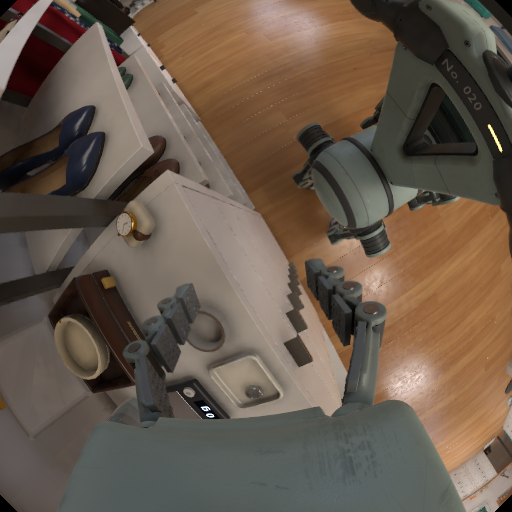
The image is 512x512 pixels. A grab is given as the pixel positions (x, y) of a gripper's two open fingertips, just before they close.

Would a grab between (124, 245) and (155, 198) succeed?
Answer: Yes

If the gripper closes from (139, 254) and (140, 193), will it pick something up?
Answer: Yes

